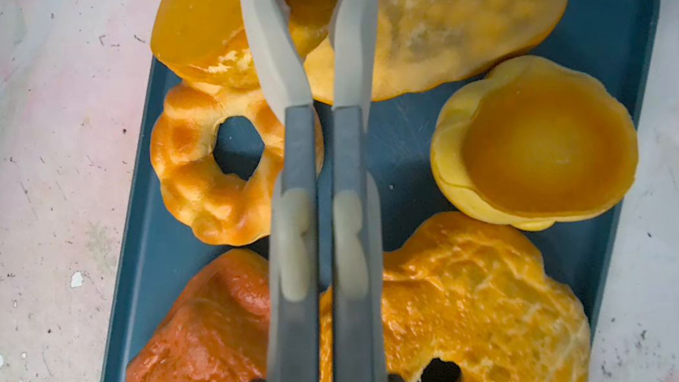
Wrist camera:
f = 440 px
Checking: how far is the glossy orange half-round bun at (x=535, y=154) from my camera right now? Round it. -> It's roughly 18 cm from the lens.
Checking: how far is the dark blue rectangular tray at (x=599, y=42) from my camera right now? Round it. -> It's roughly 22 cm from the lens.
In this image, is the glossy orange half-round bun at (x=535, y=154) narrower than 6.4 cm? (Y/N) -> N
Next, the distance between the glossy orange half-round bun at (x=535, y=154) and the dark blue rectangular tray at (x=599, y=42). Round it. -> Looks like 8 cm.
